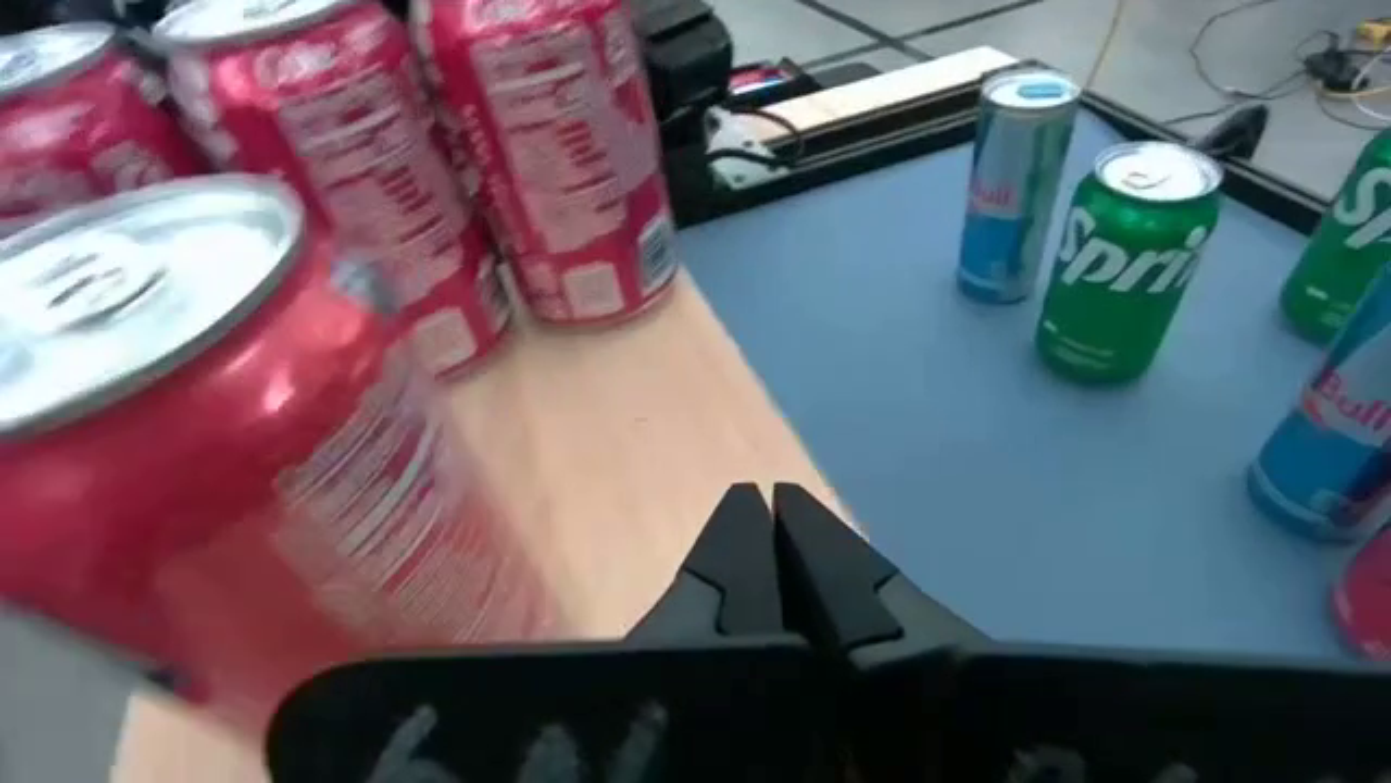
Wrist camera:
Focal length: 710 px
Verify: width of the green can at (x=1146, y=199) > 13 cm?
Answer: No.
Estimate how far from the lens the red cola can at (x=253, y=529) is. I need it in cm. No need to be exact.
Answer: 9
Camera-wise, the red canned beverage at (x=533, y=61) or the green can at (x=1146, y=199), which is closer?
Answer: red canned beverage
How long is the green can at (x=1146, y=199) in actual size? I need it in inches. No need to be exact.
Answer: 5
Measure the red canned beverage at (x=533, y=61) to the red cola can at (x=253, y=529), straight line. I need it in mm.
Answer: 151
